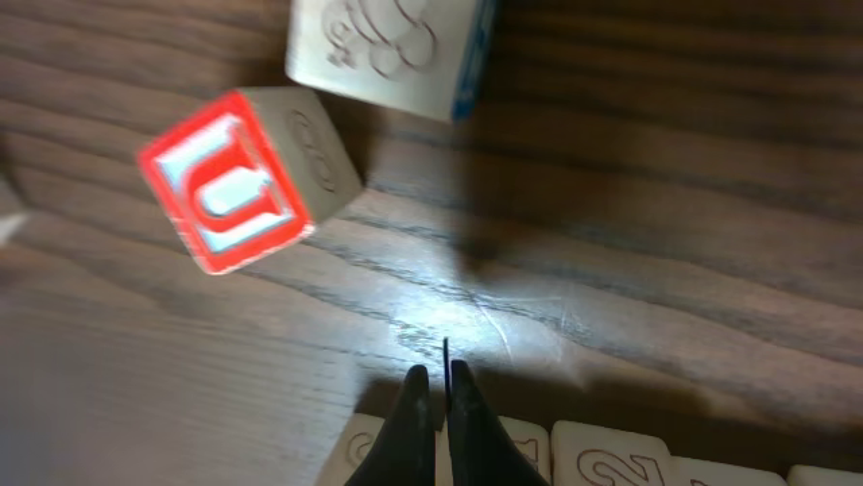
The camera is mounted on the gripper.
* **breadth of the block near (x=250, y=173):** 4 cm
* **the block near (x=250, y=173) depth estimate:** 8 cm
